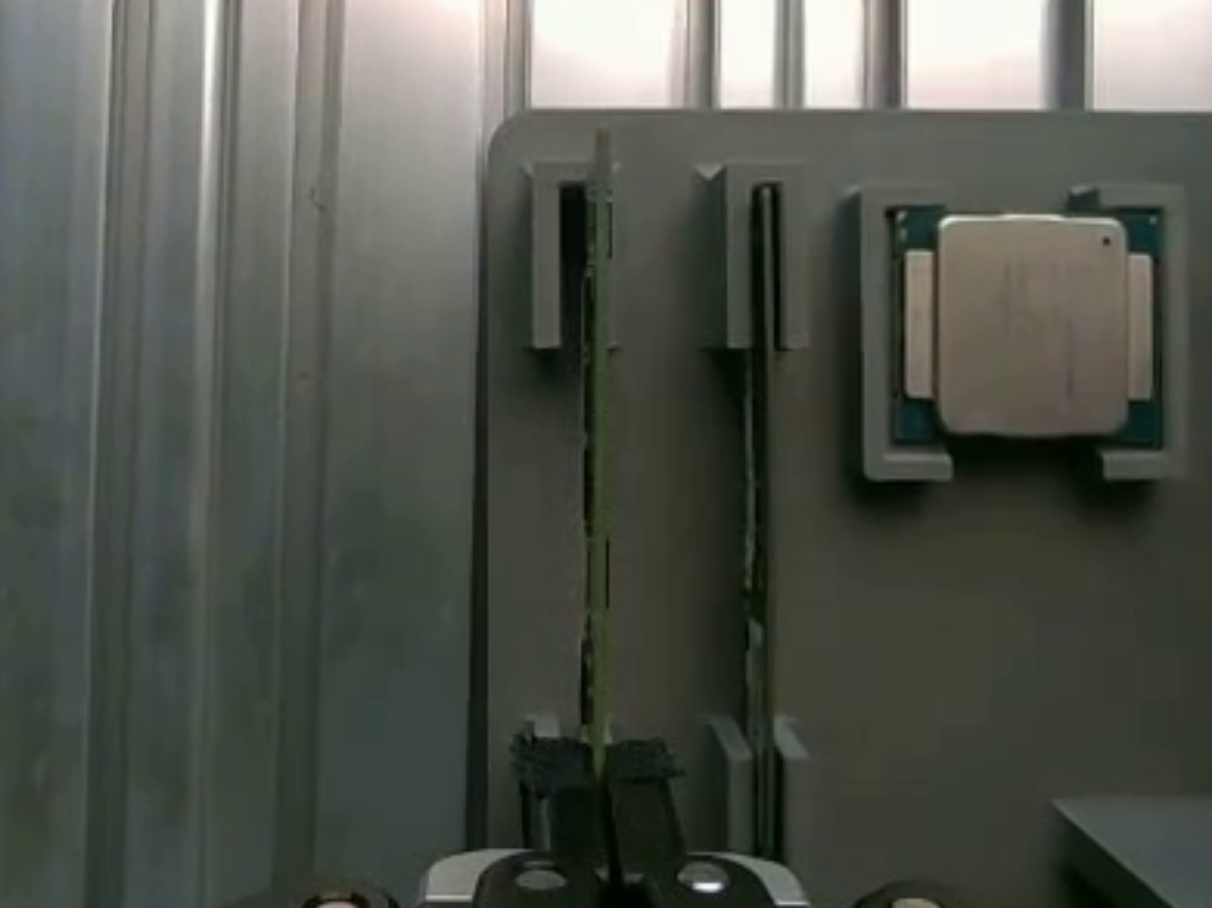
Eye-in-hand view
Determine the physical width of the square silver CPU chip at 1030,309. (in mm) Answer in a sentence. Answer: Width-wise, the square silver CPU chip at 1030,309 comes in at 38 millimeters.
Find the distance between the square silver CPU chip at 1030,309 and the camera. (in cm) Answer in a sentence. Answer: The square silver CPU chip at 1030,309 lies at roughly 23.6 centimeters from the camera.
